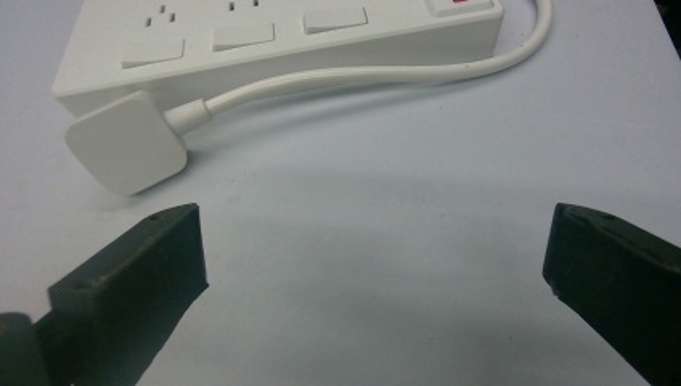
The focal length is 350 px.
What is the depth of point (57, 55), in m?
0.215
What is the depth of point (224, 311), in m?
0.127
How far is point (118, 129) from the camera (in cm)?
13.6
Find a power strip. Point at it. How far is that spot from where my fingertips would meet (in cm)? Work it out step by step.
Where the fingertips would meet: pixel (367, 213), depth ≈ 11.2 cm
Power strip: pixel (183, 50), depth ≈ 16.5 cm
Forward = object depth − fingertip depth = 16.5 − 11.2 = 5.3 cm
Right of the fingertips ≈ -8.3 cm
Down from the fingertips ≈ -7.4 cm
Total distance = √(forward² + right² + down²) = √(5.3² + (-8.3)² + (-7.4)²) = 12.3 cm
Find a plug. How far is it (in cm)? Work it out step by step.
Position in the image: (124, 142)
Edge pixels: (84, 167), (169, 124)
Size in pixels = √((169 − 84)² + (167 − 124)²) = 95 px
Actual size ≈ 3.7 cm
Distance = focal length × actual size ÷ size in pixels = 350 × 3.7 ÷ 95 = 13.6 cm
